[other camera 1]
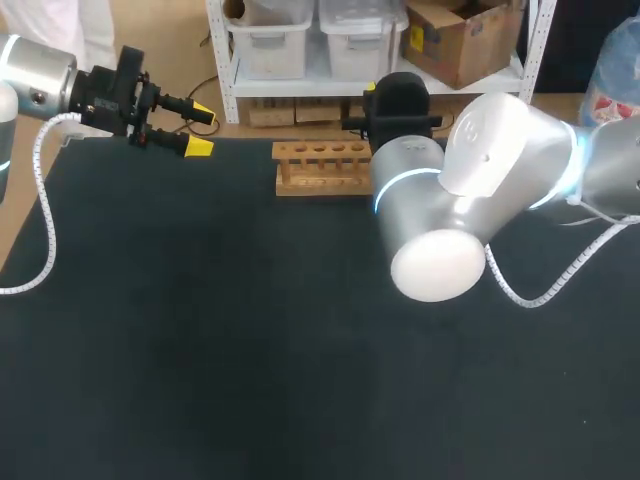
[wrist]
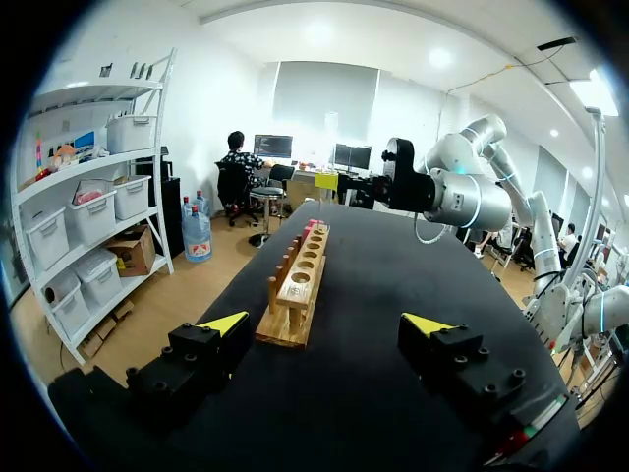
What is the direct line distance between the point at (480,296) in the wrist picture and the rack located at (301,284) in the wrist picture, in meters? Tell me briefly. 0.45m
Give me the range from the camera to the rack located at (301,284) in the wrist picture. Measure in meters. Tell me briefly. It's roughly 0.24m from the lens.
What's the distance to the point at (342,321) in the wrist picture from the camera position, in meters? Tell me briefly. I'd estimate 0.30m.
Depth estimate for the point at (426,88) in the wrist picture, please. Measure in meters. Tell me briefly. Estimated at 2.15m.
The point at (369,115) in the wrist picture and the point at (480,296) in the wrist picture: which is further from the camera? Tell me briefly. The point at (369,115) in the wrist picture lies farther out.
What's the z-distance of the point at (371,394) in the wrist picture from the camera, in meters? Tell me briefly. Roughly 0.19m.
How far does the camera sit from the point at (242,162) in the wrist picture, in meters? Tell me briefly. Maybe 2.09m.
